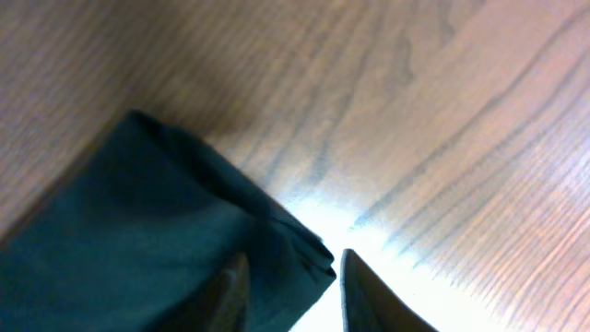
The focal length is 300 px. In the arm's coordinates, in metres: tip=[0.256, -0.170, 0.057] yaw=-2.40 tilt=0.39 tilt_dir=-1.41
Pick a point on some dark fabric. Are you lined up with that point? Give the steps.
Dark fabric: pixel (159, 212)
Spot straight below the gripper: (264, 216)
Offset right in the image: about -0.053 m
Offset up in the image: about 0.004 m
Image right, in the arm's axes = (cos(yaw), sin(yaw)) = (cos(-2.40), sin(-2.40)) = (-0.737, -0.675)
Image up, in the arm's axes = (-sin(yaw), cos(yaw)) = (0.675, -0.737)
Move = offset right * image right + offset up * image up = -0.053 * (-0.737, -0.675) + 0.004 * (0.675, -0.737) = (0.042, 0.033) m
Target = tip + move = (0.256, -0.170) + (0.042, 0.033) = (0.298, -0.137) m
Distance to move = sqrt(0.042^2 + 0.033^2) = 0.053 m
Lined up (within 0.02 m)? 0.053 >= 0.02, so no
